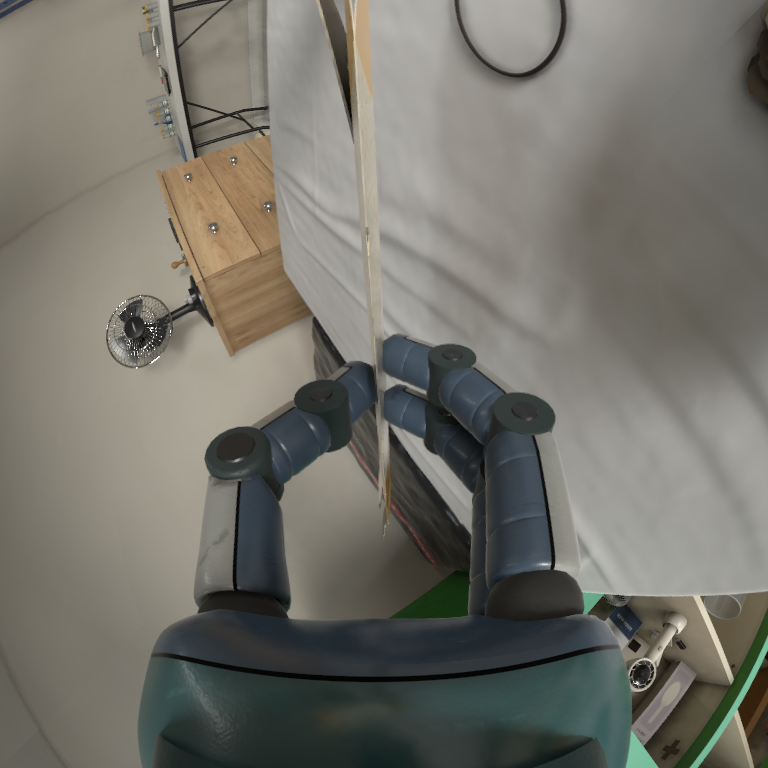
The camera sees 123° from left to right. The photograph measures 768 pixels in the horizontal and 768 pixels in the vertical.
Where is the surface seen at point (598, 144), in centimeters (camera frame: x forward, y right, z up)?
(13.5, 11.4, 12.7)

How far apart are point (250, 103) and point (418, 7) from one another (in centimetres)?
283.5

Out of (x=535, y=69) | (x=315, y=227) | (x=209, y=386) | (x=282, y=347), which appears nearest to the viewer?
(x=535, y=69)

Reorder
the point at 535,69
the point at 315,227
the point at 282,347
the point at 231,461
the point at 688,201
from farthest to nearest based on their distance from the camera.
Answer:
1. the point at 282,347
2. the point at 315,227
3. the point at 535,69
4. the point at 688,201
5. the point at 231,461

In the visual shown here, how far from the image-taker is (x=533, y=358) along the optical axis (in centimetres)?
26.8

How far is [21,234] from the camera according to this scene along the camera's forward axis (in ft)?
4.86

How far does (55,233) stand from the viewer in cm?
150.5

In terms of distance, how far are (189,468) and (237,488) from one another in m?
1.27

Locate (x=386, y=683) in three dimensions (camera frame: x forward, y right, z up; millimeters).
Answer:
(28, 0, -31)

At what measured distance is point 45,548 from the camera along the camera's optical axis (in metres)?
0.85

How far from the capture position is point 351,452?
1190mm

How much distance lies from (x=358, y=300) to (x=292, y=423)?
43.6 cm

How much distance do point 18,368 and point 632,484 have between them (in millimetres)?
2234

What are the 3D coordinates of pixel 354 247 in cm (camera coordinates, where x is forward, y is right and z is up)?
(43.2, -3.8, 17.4)

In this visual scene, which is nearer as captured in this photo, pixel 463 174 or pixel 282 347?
pixel 463 174

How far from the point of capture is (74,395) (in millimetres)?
1138

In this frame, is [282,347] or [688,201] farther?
[282,347]

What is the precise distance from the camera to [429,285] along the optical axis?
1.123 feet

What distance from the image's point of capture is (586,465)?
26.5 centimetres

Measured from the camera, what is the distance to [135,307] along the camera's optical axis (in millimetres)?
1005

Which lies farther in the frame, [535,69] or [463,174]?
[463,174]

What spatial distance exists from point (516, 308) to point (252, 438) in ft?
0.75

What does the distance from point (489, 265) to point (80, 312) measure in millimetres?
1924
